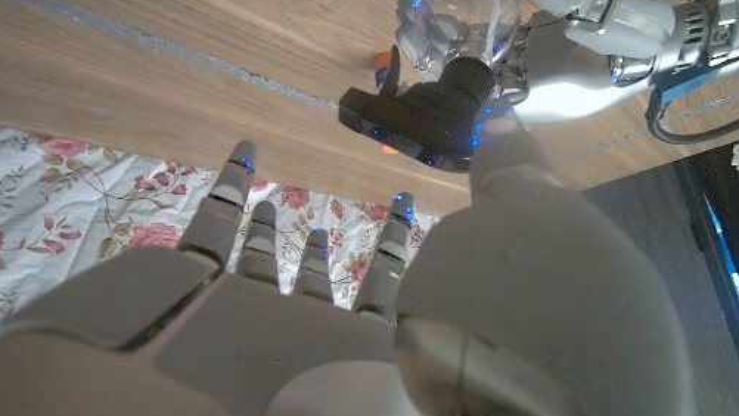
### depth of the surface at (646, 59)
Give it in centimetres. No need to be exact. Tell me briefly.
The surface at (646, 59) appears at a camera distance of 22 centimetres.

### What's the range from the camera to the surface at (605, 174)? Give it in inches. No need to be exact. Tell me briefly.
Looking through the camera, the surface at (605, 174) is about 30 inches away.

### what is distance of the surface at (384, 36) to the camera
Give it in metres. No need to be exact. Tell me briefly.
The depth of the surface at (384, 36) is 0.35 metres.

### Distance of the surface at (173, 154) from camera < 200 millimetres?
no

